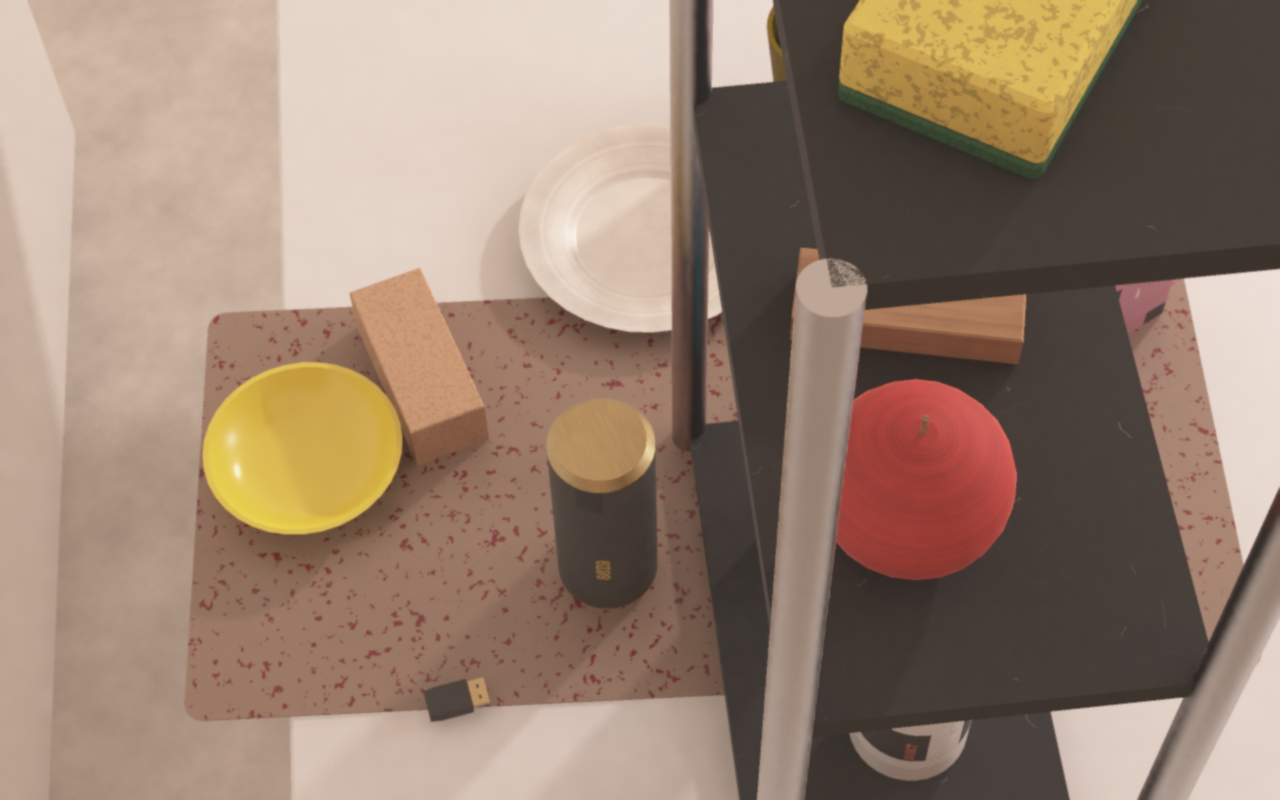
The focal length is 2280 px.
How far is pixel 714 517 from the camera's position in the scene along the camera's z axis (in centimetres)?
122.2

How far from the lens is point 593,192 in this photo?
4.413 ft

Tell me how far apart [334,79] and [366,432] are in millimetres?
260

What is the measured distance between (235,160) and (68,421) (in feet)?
1.017

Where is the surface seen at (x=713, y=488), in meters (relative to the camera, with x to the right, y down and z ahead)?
(0.040, 0.048, 1.231)

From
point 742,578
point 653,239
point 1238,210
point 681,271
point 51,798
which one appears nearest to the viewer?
point 1238,210

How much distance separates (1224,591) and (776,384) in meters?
0.395

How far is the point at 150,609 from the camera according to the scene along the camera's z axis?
190.6cm

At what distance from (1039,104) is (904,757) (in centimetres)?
58.2

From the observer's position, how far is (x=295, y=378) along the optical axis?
4.152 ft

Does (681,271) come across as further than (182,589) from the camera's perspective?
No

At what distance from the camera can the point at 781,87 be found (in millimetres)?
1006

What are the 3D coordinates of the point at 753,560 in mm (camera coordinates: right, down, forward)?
(60, 85, 1208)

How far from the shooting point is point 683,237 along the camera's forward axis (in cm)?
108.7

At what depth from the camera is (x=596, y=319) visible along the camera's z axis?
4.224 feet

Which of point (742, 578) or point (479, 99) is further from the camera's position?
point (479, 99)

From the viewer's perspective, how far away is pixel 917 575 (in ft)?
2.780
